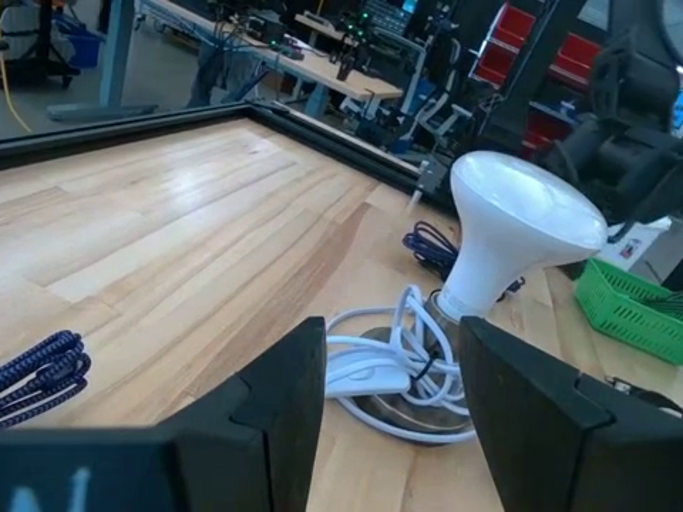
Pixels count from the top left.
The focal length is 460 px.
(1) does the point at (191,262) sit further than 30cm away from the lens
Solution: Yes
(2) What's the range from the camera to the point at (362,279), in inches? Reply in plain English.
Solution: The distance from the camera to the point at (362,279) is 18.0in.
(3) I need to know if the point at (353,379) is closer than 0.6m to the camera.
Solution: Yes
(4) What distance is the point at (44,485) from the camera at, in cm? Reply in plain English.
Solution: The distance from the camera to the point at (44,485) is 3.6cm.
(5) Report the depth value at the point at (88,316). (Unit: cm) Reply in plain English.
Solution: Seen from the camera, the point at (88,316) lies at a depth of 29.2cm.
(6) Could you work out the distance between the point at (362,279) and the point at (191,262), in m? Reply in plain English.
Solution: The segment joining the point at (362,279) and the point at (191,262) has a length of 0.164m.
